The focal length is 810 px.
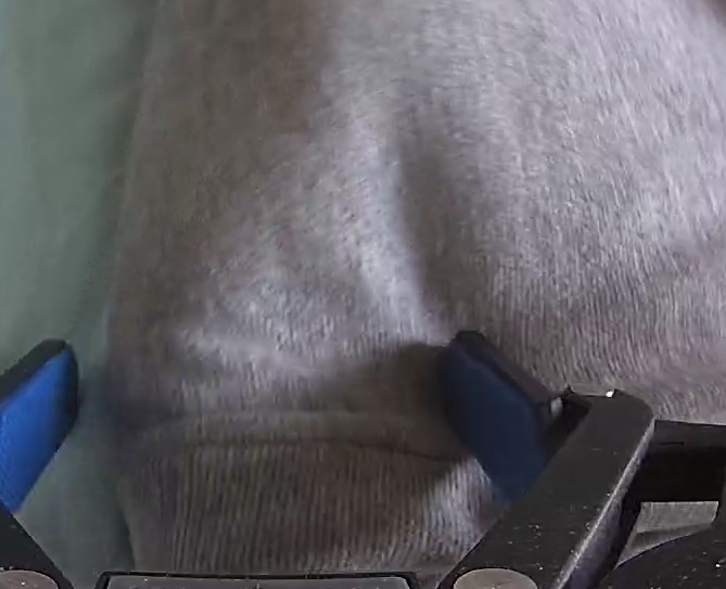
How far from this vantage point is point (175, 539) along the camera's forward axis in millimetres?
129

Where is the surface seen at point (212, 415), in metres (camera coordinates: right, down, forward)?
(-0.024, 0.020, 0.133)

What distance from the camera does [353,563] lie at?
0.433 ft

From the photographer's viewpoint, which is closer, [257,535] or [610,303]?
[257,535]

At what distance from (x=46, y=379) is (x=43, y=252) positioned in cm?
5.4

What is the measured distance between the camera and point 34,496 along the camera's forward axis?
14.3 centimetres

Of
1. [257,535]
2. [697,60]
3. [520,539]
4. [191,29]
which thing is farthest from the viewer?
[697,60]

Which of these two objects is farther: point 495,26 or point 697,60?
point 697,60

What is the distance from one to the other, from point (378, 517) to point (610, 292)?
2.43 inches

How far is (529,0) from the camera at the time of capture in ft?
0.537

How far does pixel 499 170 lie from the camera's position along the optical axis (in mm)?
152

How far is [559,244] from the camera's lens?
0.153 metres

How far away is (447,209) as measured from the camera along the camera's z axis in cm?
14.9

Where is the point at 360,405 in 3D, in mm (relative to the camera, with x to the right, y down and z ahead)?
(0, 19, 139)

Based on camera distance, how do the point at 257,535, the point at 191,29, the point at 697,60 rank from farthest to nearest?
the point at 697,60, the point at 191,29, the point at 257,535

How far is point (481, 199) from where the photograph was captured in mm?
150

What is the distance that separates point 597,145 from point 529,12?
0.031 metres

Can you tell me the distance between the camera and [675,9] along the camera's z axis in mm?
185

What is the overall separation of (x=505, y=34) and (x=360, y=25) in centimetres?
3.2

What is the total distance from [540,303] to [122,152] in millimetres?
99

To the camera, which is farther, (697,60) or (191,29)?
(697,60)

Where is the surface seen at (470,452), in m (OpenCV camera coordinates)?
(0.018, 0.026, 0.132)

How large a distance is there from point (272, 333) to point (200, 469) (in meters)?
0.026
